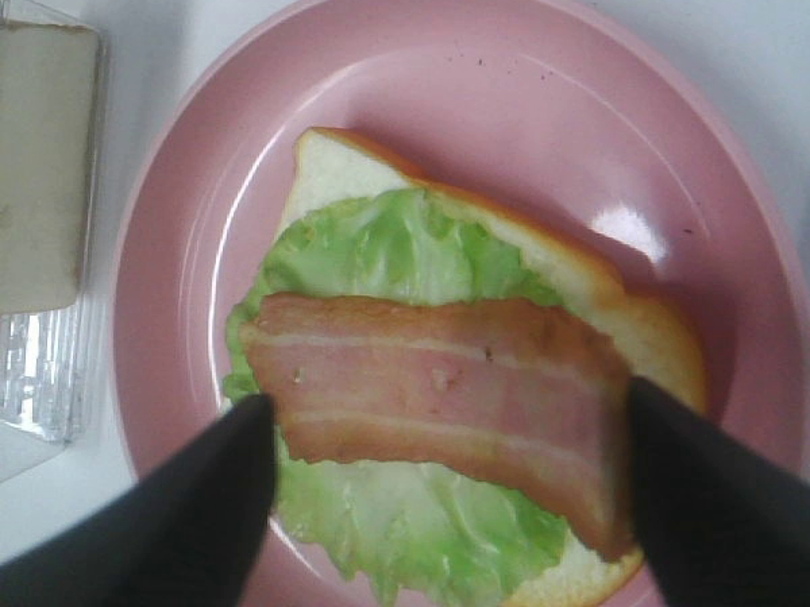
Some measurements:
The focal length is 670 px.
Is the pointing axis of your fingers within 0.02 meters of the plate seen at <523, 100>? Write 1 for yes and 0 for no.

0

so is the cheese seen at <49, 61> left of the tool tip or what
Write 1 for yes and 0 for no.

1

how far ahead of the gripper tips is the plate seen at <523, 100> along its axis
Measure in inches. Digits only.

3.3

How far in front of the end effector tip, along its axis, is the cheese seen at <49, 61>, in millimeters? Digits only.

145

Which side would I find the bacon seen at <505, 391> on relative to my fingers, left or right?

right

